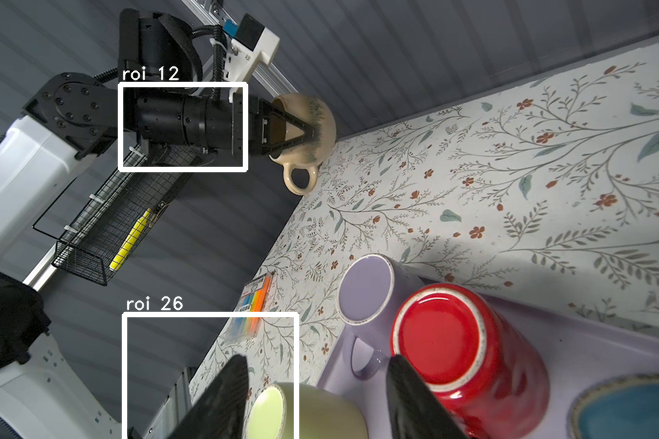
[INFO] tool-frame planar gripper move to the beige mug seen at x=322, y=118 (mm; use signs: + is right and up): [11, 34]
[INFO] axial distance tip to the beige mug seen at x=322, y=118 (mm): 320
